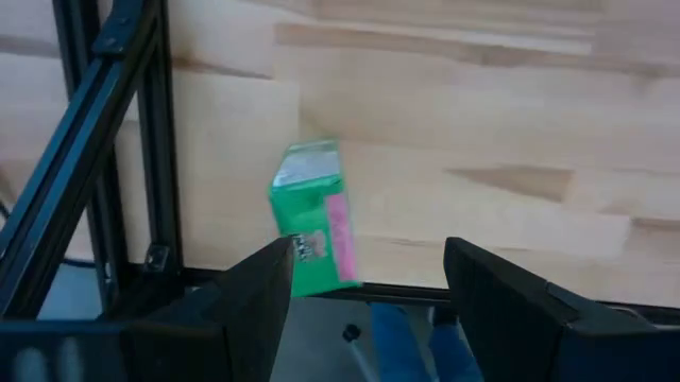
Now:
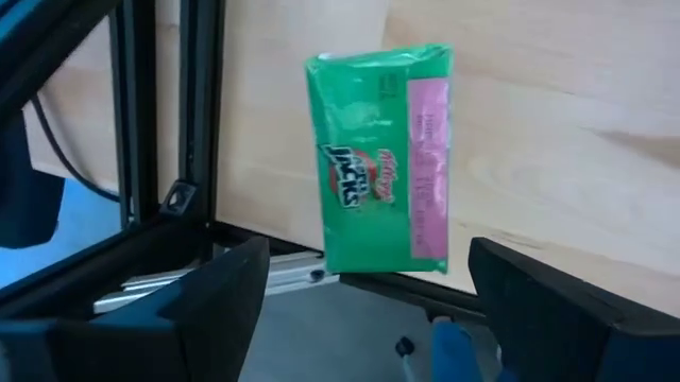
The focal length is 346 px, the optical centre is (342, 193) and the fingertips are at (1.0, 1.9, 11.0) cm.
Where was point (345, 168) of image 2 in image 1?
[298, 242]
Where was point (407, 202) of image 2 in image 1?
[333, 254]
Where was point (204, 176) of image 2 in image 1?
[172, 237]
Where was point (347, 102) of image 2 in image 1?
[296, 213]
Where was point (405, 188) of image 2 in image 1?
[331, 248]
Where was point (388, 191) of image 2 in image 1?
[322, 250]
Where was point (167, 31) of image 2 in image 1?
[127, 125]
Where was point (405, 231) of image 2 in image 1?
[334, 269]
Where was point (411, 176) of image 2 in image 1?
[333, 242]
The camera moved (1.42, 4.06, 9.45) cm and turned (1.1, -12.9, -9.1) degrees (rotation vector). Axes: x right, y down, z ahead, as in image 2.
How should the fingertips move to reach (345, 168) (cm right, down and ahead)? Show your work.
Match in image 1: (298, 242)
Lens distortion: small
Without the rotation = (298, 242) rotated by (-1.1, 12.9, 9.1) degrees = (368, 247)
Parallax in y = 247 − 168 = 79 px
Pixels from centre = 247 − 193 = 54 px
Depth = (focal length × move down − pixels from centre × move ahead) ÷ parallax = (346 × 4.06 − 54 × 9.45) ÷ 79 = (1404.76 − 510.3) ÷ 79 = 894.46 ÷ 79 = 11.3 cm
Right of the camera = (x − centre x) × depth ÷ focal length = (345 − 342) × 11.3 ÷ 346 = 0.1 cm
Down from the camera = (y − centre y) × depth ÷ focal length = (168 − 193) × 11.3 ÷ 346 = -0.8 cm
Offset = (right, down, depth) − fingertips = (0.1, -0.8, 11.3) − (1.0, 1.9, 11.0) = (-0.9, -2.7, 0.3) cm
Between the fingers? no
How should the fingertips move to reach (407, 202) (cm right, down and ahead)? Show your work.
Match in image 1: (333, 254)
Lens distortion: small
Without the rotation = (333, 254) rotated by (-1.1, 12.9, 9.1) degrees = (401, 266)
Parallax in y = 266 − 202 = 64 px
Pixels from centre = 266 − 193 = 73 px
Depth = (focal length × move down − pixels from centre × move ahead) ÷ parallax = (346 × 4.06 − 73 × 9.45) ÷ 64 = (1404.76 − 689.85) ÷ 64 = 714.91 ÷ 64 = 11.2 cm
Right of the camera = (x − centre x) × depth ÷ focal length = (407 − 342) × 11.2 ÷ 346 = 2.1 cm
Down from the camera = (y − centre y) × depth ÷ focal length = (202 − 193) × 11.2 ÷ 346 = 0.3 cm
Offset = (right, down, depth) − fingertips = (2.1, 0.3, 11.2) − (1.0, 1.9, 11.0) = (1.1, -1.6, 0.2) cm
Between the fingers? maybe
